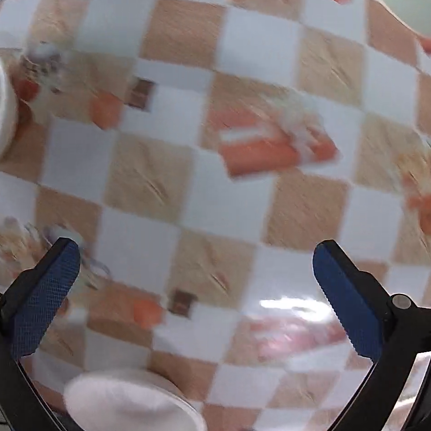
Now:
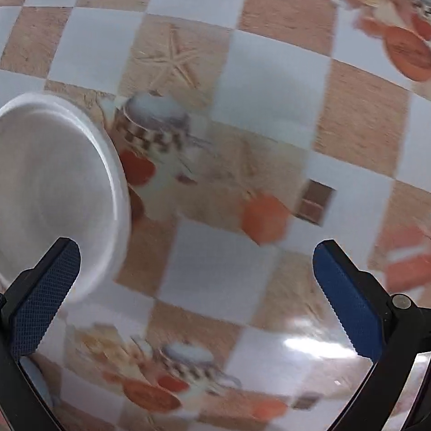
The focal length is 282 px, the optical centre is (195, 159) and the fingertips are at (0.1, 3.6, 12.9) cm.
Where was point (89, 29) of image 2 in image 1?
[11, 12]
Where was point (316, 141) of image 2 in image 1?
[141, 51]
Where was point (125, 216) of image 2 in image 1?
[11, 111]
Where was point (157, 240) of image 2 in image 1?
[40, 138]
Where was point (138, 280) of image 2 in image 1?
[28, 171]
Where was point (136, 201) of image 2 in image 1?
[27, 110]
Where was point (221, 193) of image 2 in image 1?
[77, 96]
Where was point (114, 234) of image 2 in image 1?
[0, 121]
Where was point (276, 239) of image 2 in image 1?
[115, 125]
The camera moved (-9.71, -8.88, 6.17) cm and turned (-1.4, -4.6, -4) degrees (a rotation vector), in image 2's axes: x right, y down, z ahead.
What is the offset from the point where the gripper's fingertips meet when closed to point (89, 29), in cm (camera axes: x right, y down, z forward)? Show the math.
Same point in image 1: (11, 12)
Lens distortion: too large to triangulate
Estimated depth: about 18.9 cm
Right of the camera: about -8.1 cm
Down from the camera: about -10.0 cm
From the fingertips = (right, down, depth) - fingertips = (-8.1, -10.0, 18.9) - (0.1, 3.6, 12.9) = (-8.2, -13.6, 6.0) cm
If I closed now, would that point be between the fingertips? no
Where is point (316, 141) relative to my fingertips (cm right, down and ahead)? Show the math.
Same point in image 1: (141, 51)
Lens distortion: too large to triangulate
Estimated depth: about 16.5 cm
Right of the camera: about 7.6 cm
Down from the camera: about -1.1 cm
From the fingertips = (right, down, depth) - fingertips = (7.6, -1.1, 16.5) - (0.1, 3.6, 12.9) = (7.5, -4.7, 3.6) cm
If I closed now, would that point be between the fingertips? no
